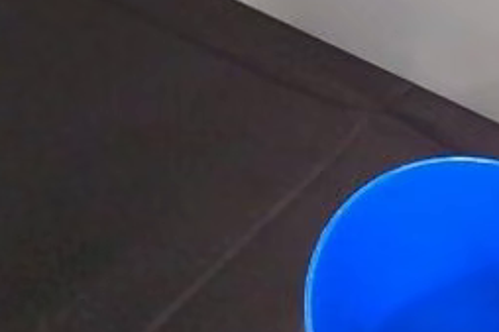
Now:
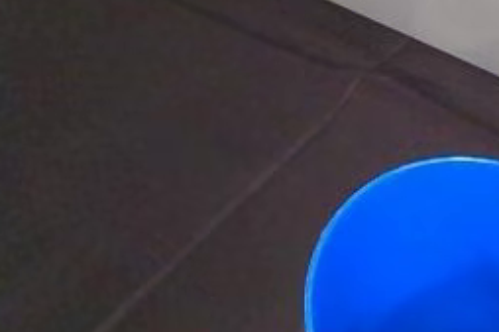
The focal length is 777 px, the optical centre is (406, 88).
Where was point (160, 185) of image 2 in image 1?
[189, 210]
